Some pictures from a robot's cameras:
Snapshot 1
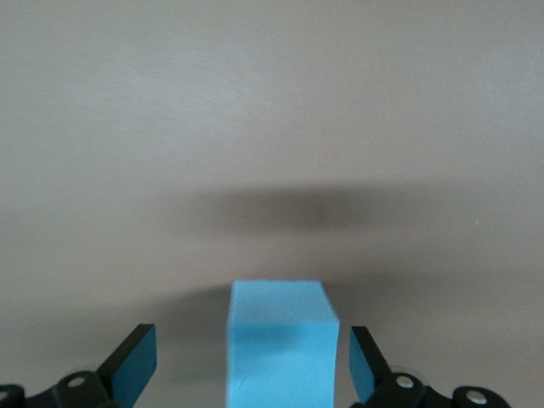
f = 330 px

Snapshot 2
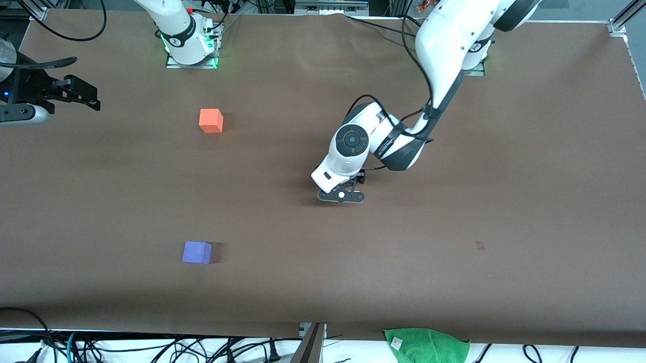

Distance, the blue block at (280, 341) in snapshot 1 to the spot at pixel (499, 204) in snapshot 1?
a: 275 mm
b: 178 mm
b
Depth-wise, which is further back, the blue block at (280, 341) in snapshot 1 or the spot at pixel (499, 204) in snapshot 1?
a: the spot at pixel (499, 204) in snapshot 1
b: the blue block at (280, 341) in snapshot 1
a
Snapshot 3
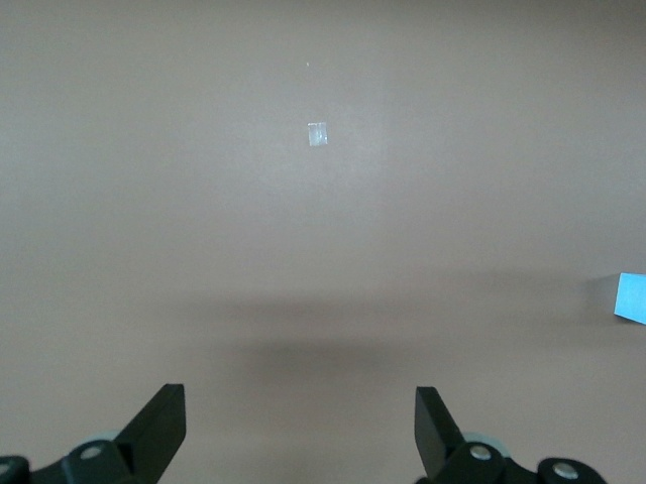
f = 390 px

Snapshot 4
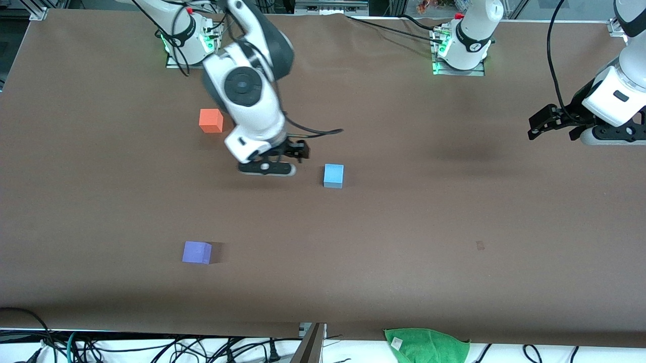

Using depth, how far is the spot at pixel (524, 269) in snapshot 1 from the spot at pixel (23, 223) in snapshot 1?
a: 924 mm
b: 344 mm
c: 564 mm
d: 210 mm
b
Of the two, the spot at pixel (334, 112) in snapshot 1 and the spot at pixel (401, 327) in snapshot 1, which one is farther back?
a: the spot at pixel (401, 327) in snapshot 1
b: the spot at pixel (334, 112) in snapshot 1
a
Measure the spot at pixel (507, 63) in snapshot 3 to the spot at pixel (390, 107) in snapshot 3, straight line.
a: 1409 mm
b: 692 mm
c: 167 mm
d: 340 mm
c
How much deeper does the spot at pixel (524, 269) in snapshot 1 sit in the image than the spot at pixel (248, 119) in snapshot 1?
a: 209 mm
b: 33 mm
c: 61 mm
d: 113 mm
b
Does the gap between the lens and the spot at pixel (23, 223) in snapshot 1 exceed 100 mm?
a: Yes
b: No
a
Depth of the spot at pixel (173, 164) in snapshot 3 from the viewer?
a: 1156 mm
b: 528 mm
b
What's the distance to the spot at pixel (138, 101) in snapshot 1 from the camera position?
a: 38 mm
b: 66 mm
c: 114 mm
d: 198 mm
d
